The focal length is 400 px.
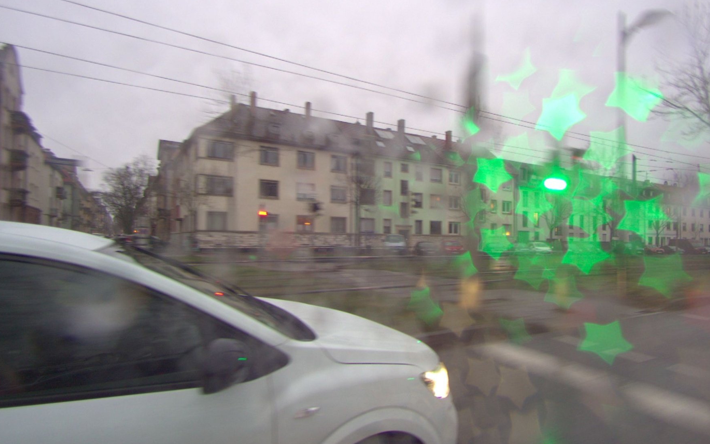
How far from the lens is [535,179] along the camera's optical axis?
26.8ft

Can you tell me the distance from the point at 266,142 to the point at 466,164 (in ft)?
111

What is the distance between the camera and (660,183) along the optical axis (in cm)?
3711

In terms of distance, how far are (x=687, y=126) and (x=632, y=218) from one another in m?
71.1

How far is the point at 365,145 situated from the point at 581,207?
6847 centimetres

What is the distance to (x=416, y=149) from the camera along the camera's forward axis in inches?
1954

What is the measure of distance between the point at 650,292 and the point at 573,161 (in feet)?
13.8

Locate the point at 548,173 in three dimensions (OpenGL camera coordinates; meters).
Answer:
(3.83, 0.92, -7.91)

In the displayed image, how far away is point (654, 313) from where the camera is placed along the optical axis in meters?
7.67

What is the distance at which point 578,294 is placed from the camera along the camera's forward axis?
9816 mm

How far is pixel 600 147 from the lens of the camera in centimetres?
3001

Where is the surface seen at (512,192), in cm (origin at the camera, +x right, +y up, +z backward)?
(2245, 399, -5651)

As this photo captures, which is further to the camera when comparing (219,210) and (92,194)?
(219,210)

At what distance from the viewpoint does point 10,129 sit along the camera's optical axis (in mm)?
36848

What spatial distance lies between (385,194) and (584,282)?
113 ft

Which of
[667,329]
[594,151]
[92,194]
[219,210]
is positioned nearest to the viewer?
[667,329]

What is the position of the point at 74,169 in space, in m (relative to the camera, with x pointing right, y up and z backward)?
(-8.42, 1.51, -11.96)

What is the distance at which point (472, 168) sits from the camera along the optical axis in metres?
6.88

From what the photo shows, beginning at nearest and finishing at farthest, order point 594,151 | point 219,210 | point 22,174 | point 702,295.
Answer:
point 702,295
point 594,151
point 219,210
point 22,174

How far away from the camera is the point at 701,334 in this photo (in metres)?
6.28

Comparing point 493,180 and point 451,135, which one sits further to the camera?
point 493,180

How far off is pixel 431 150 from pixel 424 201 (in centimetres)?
711

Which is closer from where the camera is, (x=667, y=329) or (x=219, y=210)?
(x=667, y=329)
